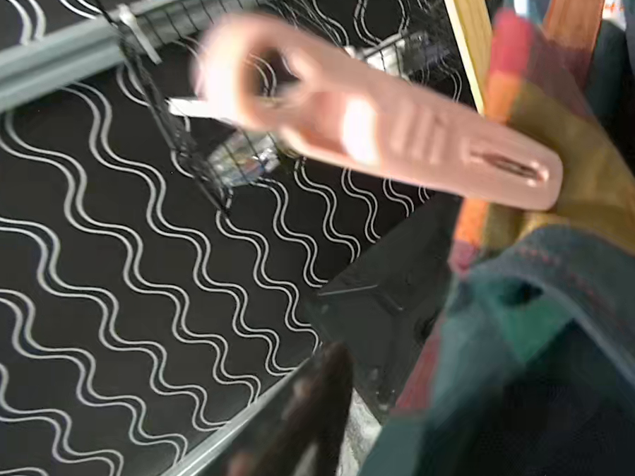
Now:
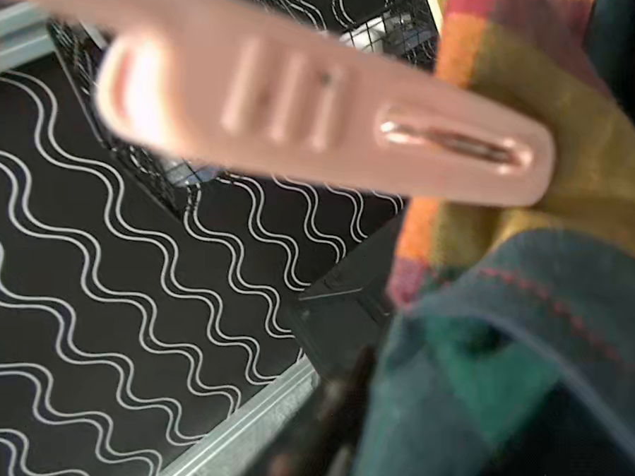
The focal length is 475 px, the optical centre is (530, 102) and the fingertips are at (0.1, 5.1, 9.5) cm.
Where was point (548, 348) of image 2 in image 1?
[563, 296]
